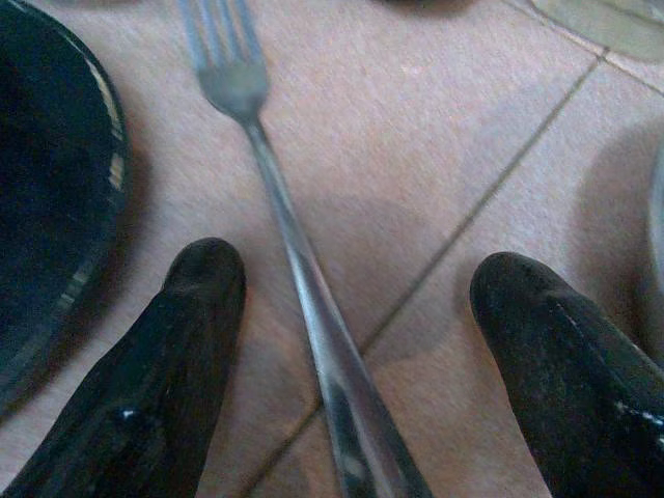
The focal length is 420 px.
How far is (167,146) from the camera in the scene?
0.127 m

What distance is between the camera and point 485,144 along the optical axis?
0.456ft

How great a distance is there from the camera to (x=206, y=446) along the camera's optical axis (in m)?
0.077

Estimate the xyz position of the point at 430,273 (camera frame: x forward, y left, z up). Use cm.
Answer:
(11.6, -2.6, -0.7)

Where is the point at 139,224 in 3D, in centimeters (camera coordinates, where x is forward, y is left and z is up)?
(11.5, 5.4, 0.7)

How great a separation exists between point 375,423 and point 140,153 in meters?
0.101

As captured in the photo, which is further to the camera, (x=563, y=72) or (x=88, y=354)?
(x=563, y=72)

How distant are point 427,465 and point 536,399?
0.112 ft

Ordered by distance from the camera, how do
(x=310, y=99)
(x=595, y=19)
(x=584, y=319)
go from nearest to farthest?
(x=584, y=319) → (x=310, y=99) → (x=595, y=19)

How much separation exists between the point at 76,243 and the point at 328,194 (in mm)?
67

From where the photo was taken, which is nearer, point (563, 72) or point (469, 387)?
point (469, 387)

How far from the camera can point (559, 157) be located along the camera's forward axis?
14.0 centimetres

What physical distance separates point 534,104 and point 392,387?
0.115 metres

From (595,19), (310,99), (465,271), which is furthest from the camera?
(595,19)

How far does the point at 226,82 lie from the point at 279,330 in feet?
0.283

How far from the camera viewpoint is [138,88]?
13.5cm

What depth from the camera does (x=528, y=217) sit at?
5.03 inches

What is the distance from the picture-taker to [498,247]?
122 mm

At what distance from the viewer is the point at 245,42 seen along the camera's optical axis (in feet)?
0.485

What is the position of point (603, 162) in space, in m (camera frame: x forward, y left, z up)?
(0.139, -0.090, 0.029)

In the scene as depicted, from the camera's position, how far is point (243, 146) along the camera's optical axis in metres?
0.129

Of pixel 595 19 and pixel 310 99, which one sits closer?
pixel 310 99

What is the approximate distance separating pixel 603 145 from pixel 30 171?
0.176 m
